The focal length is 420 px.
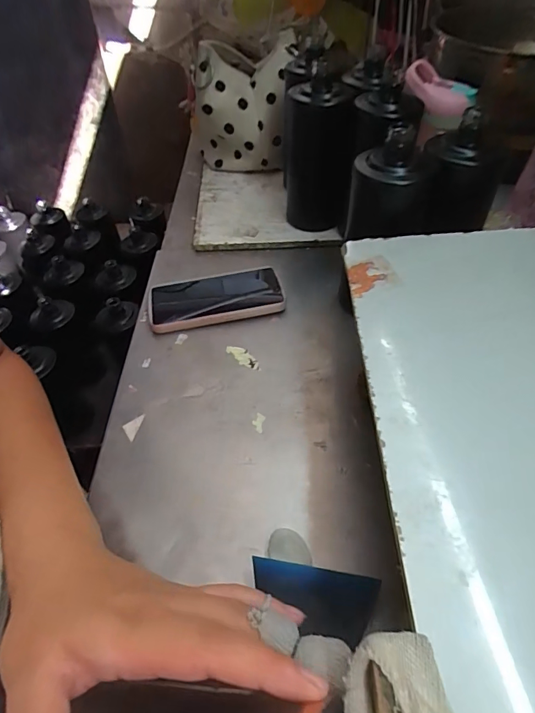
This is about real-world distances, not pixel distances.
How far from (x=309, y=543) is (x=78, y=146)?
64.96 inches

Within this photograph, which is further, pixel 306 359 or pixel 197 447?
pixel 306 359

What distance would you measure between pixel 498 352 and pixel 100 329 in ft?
2.03

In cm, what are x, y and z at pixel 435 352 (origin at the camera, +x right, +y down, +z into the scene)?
(13.2, -0.3, 33.6)

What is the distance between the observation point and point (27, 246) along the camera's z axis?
0.90 metres

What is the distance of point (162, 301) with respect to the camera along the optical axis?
0.53m

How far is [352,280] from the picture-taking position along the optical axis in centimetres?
36.1

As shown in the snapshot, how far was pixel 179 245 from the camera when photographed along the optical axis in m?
0.61

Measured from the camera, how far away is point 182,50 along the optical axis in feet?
4.40

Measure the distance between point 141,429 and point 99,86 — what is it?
1434 millimetres

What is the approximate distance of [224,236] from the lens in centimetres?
59.0

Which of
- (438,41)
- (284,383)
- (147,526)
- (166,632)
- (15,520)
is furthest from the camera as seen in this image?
(438,41)

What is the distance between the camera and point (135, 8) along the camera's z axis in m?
1.61

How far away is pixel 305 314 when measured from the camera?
512 millimetres

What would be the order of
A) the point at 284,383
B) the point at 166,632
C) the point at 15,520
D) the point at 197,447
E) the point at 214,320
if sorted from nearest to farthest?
the point at 166,632
the point at 15,520
the point at 197,447
the point at 284,383
the point at 214,320

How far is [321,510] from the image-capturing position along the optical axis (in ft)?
1.17

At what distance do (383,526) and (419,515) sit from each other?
3.8 centimetres

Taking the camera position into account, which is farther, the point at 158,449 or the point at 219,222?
the point at 219,222

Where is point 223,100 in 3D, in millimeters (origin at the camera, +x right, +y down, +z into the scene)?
(-65, -375, 622)

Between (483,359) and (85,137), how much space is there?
164.1 centimetres

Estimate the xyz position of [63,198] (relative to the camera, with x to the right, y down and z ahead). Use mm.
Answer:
(-789, -611, 1641)

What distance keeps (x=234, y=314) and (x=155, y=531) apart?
248 mm

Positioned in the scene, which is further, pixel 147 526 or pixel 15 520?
pixel 147 526
